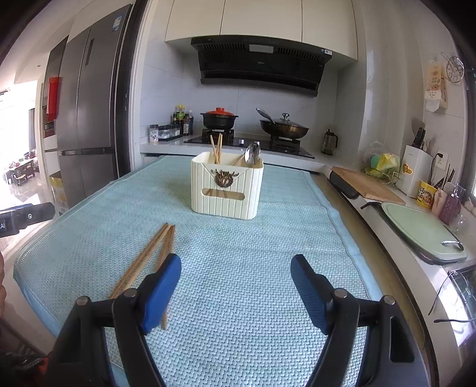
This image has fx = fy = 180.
### the cream utensil holder, width
(in meters) Roughly is fine.
0.15 m.

### Please report the distance between the lens and the grey fridge. (in meters) Roughly is fine.
0.93 m.

### What's the distance to the cream utensil holder from the camera position? (in meters) Roughly is fine.
0.40 m.

